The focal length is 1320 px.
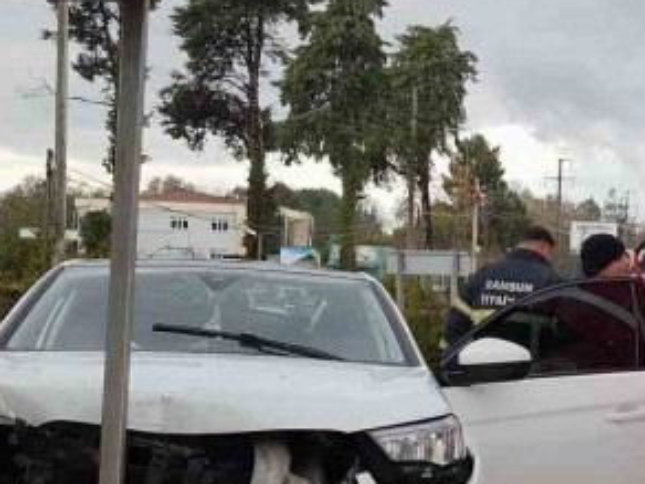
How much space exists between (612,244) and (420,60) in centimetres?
3456

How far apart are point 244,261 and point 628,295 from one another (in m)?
1.65

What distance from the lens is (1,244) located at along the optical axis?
2675 cm

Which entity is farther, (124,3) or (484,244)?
(484,244)

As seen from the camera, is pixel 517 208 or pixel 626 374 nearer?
pixel 626 374

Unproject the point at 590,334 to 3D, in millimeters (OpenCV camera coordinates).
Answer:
(1092, 377, 5322)

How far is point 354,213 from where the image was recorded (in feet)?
136

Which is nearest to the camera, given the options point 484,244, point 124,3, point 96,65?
point 124,3

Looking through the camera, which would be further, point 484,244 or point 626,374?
point 484,244

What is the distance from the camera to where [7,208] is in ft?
112

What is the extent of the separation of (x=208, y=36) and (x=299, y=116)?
16.9ft

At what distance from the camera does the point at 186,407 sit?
3694 mm

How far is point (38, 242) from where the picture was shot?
84.7 feet

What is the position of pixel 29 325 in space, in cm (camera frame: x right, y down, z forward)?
(-106, 32, 516)

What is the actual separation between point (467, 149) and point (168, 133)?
51.2ft

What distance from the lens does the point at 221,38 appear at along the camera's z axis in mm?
43416

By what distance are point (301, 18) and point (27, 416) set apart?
126 feet

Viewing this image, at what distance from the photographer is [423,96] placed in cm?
4244

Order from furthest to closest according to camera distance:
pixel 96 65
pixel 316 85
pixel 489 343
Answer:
pixel 316 85
pixel 96 65
pixel 489 343

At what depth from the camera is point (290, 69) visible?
39.7 m

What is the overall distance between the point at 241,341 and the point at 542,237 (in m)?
3.98

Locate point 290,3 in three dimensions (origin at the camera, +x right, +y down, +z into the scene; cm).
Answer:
(-86, -718, 4136)

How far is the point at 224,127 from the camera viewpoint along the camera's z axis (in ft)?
149
